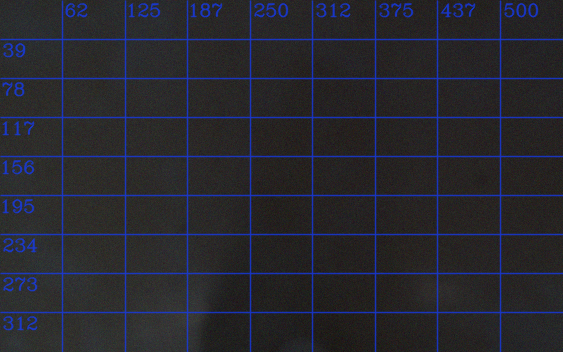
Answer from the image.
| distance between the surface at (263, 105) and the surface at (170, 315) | 6.4 cm |
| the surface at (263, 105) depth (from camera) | 8.5 cm |
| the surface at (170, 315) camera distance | 10.1 cm |
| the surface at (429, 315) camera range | 9.2 cm |
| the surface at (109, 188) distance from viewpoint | 9.4 cm |
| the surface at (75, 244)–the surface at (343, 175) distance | 7.9 cm |
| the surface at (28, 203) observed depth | 9.7 cm |
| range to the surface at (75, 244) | 9.9 cm |
